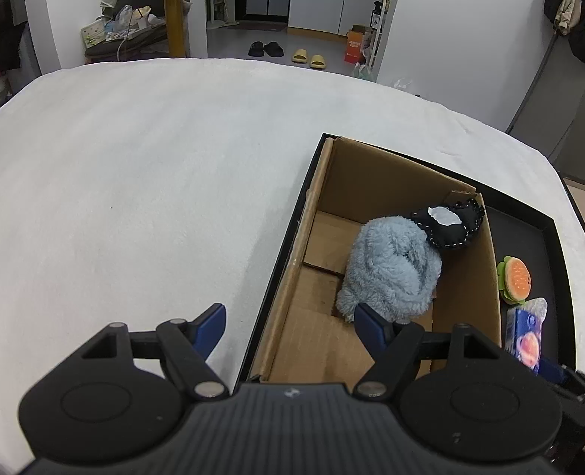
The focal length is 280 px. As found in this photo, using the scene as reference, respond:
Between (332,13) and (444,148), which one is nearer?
(444,148)

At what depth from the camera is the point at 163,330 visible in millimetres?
89

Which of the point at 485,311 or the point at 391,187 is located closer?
the point at 485,311

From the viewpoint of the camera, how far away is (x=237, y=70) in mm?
532

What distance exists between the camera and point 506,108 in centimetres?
113.5

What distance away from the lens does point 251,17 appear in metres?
2.327

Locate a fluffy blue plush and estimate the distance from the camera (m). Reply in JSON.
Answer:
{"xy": [390, 269], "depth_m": 0.187}

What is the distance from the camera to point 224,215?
29.2 cm

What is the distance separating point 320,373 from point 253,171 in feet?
0.796

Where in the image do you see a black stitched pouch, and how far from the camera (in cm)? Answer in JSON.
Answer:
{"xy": [448, 224], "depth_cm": 19.8}

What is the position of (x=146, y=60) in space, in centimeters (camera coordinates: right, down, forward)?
(-40.5, -49.4, 58.0)

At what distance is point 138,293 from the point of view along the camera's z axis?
0.755 ft

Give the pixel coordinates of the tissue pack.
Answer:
(527, 340)

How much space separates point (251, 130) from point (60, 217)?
0.988ft

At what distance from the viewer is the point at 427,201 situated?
0.235m

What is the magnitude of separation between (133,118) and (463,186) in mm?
500

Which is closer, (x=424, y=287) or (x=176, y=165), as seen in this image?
(x=424, y=287)

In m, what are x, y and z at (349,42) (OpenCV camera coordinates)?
(0.416, -1.418, 1.625)

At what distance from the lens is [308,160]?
1.184 feet

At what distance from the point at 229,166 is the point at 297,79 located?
32.0 centimetres
